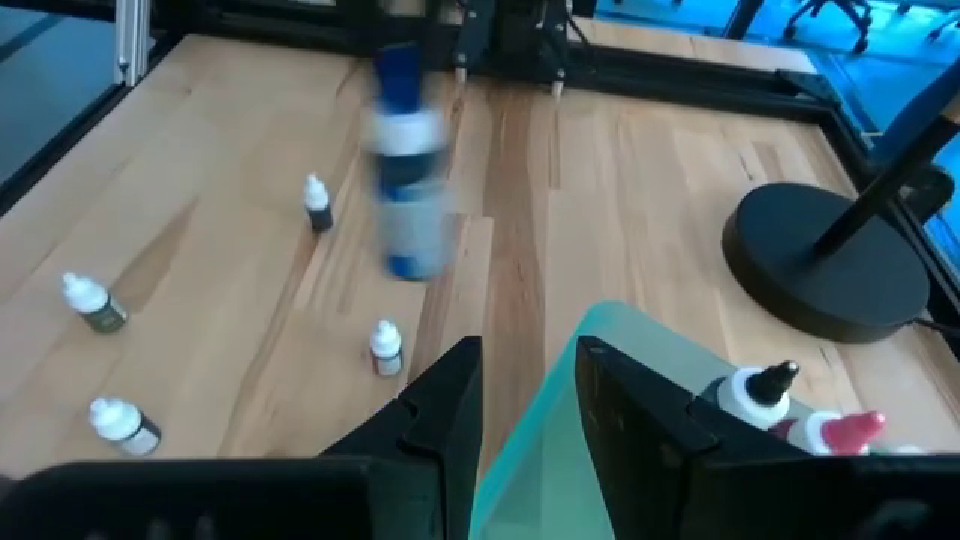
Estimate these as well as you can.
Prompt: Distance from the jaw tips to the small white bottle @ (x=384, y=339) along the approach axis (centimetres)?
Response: Approximately 15.8 centimetres

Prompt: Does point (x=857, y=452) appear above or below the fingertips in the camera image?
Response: Below

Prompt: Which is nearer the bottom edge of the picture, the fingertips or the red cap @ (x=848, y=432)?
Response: The red cap @ (x=848, y=432)

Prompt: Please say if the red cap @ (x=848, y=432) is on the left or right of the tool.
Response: Right

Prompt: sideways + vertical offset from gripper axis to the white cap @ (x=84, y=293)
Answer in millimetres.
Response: Left: 248 millimetres; down: 56 millimetres

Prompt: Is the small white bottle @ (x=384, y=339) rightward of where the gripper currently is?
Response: Nope

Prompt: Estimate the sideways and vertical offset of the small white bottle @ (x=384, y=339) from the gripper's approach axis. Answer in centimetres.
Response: Left: 7.1 centimetres; down: 8.2 centimetres

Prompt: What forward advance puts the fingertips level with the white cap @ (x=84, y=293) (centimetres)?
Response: Approximately 16.6 centimetres

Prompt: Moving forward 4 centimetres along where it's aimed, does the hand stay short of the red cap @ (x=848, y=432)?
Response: Yep

